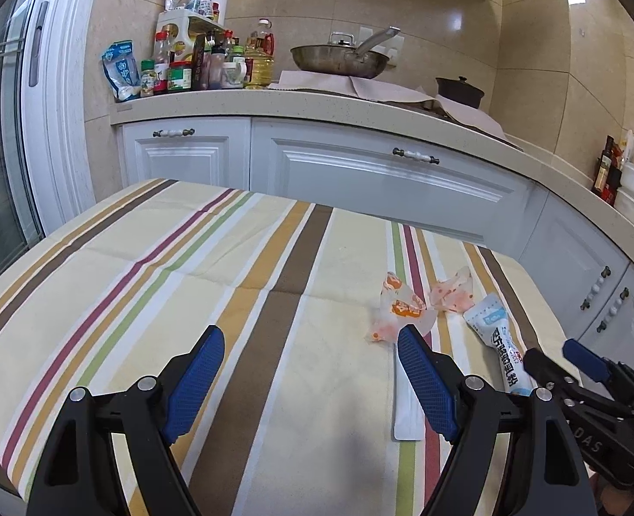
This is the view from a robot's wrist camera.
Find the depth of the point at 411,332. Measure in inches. Roughly 4.1 inches.
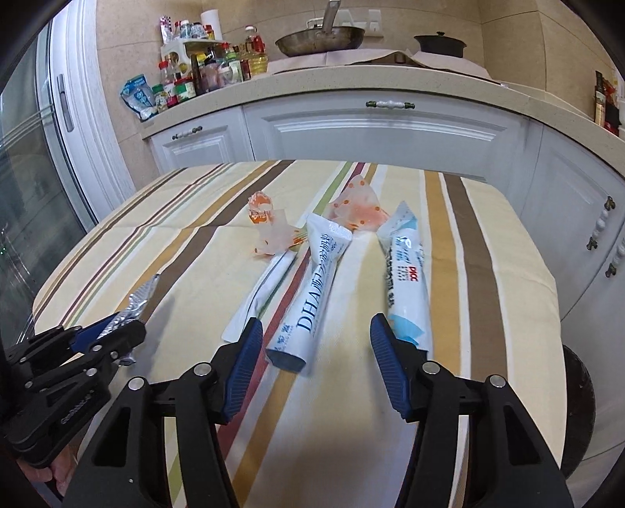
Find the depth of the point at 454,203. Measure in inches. Roughly 10.0 inches.
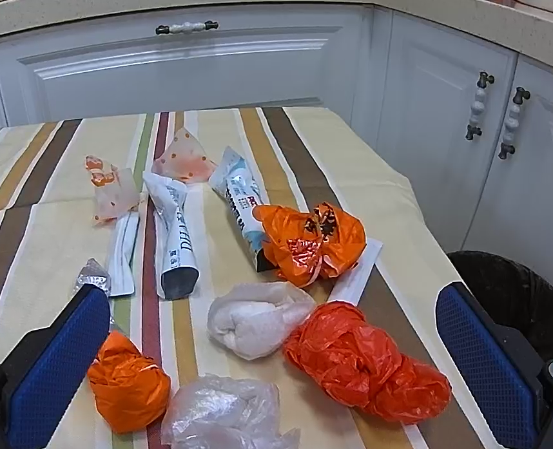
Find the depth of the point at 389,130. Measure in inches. Roughly 33.7 inches.
